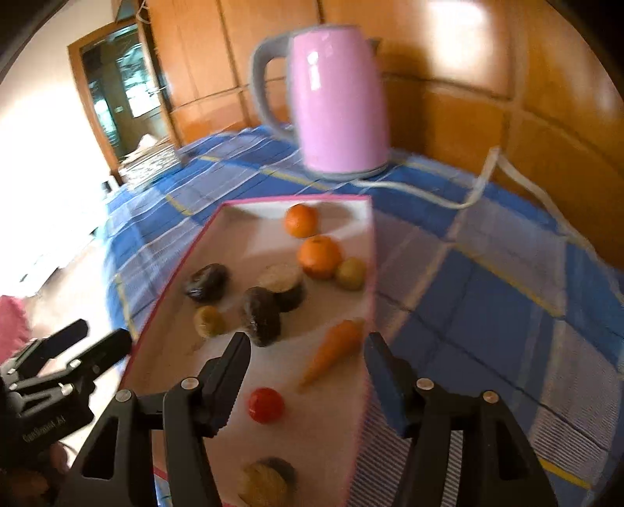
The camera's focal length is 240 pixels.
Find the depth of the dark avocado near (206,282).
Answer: Approximately 8.0 inches
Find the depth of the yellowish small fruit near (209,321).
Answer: Approximately 7.2 inches
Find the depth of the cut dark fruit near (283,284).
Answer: Approximately 7.4 inches
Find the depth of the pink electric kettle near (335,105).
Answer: Approximately 10.2 inches
